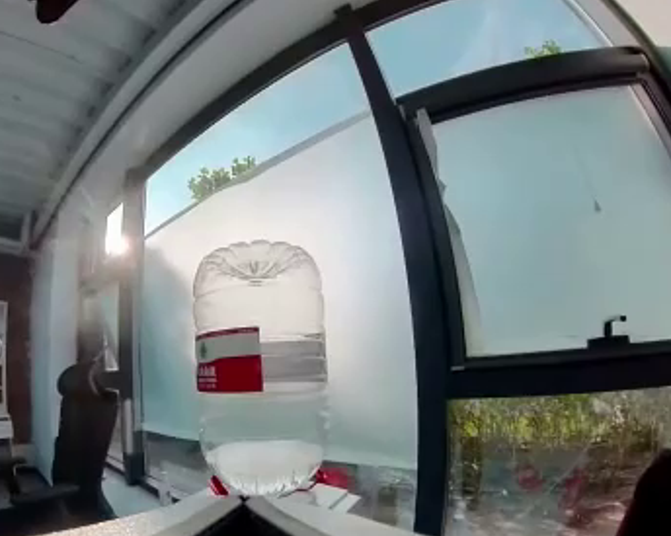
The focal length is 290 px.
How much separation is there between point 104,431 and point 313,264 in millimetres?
1101

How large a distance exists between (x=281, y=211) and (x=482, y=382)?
91.5cm

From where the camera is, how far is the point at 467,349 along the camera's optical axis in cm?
76.8

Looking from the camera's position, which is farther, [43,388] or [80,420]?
[43,388]

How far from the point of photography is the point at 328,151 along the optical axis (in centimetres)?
116.3

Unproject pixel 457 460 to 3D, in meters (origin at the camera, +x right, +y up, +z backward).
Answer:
(0.362, -0.490, -0.697)

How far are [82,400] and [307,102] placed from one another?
1686mm

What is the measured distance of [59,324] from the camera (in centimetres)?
172.7

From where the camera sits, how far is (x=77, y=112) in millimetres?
1500

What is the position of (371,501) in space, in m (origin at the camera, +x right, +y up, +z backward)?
(0.161, -0.725, -0.773)

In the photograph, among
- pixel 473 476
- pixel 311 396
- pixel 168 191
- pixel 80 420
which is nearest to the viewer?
pixel 311 396

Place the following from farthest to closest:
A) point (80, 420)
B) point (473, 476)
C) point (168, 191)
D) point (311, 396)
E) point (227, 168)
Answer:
1. point (168, 191)
2. point (227, 168)
3. point (80, 420)
4. point (473, 476)
5. point (311, 396)

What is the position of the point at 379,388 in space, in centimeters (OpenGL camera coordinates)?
(14.6, -35.6, -86.3)

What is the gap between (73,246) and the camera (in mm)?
2021

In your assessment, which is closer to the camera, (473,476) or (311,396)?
(311,396)

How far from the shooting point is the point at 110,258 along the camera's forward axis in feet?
6.094

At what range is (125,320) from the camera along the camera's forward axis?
4.941 ft

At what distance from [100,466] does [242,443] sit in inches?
38.69

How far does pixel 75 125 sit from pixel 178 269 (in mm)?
1453

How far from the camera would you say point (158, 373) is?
136.7 cm

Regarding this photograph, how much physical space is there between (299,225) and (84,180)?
186.9cm

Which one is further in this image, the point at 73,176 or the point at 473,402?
the point at 73,176

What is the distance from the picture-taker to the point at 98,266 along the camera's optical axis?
76.97 inches
